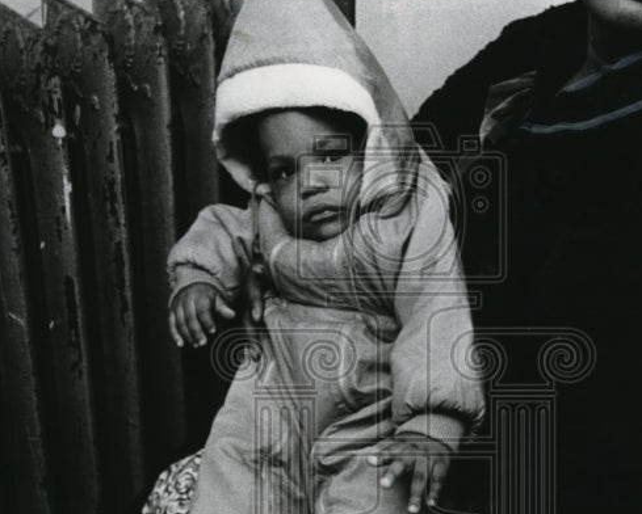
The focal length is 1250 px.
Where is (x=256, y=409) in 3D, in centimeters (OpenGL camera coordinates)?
(-6, -14, -118)

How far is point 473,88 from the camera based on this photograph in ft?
3.89

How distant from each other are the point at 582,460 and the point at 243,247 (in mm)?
371

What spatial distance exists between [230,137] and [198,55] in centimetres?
8

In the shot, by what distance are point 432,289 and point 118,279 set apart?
11.6 inches

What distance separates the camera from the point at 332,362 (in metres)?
1.15

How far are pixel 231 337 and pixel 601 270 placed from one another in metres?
0.35

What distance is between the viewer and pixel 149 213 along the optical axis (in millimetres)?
1188

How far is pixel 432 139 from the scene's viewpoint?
3.82 feet

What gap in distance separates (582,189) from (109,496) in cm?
55

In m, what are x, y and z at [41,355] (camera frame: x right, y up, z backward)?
(-0.26, -0.09, -1.21)

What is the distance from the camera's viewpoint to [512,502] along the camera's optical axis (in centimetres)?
116

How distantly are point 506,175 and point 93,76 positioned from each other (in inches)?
15.2

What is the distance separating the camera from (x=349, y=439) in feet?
3.76

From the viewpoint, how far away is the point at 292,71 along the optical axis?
1.12 meters

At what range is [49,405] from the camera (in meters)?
1.22

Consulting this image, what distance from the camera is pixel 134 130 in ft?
3.85

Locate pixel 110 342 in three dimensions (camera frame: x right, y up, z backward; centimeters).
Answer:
(-20, -8, -121)
